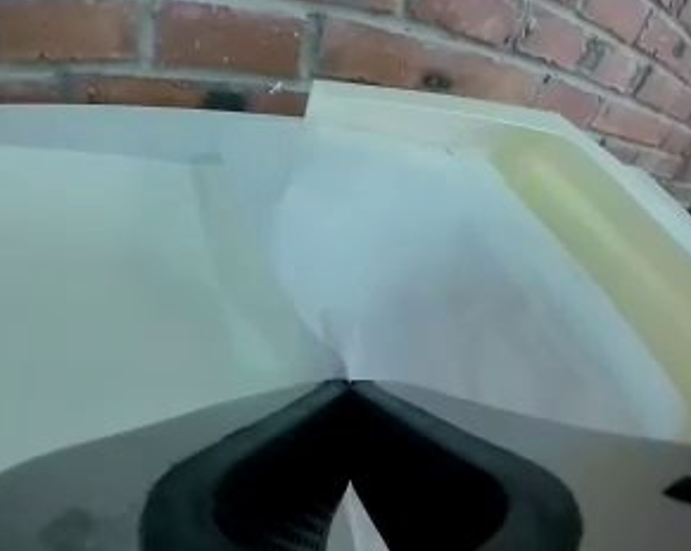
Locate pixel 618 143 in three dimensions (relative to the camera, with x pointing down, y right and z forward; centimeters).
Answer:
(-17.4, 39.8, 42.1)

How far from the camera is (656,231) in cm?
17.9

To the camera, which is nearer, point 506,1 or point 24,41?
point 24,41

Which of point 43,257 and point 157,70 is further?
point 157,70

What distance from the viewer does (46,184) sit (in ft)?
0.497

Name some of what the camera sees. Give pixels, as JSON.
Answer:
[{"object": "sheet", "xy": [457, 293]}]

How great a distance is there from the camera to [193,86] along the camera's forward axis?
8.88 inches

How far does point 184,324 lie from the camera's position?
0.141 metres

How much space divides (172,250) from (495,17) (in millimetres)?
300

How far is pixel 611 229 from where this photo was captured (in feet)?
0.691

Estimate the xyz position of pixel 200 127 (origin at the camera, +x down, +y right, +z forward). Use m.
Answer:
(-0.094, -0.095, 0.208)

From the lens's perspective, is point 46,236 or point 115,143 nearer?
point 46,236

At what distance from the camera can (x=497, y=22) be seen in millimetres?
241

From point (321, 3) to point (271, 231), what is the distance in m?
0.169

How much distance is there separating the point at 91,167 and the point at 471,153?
0.796ft

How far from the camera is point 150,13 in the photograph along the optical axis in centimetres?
17.5

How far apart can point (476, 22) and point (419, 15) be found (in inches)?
2.16

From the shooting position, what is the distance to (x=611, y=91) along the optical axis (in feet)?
1.104
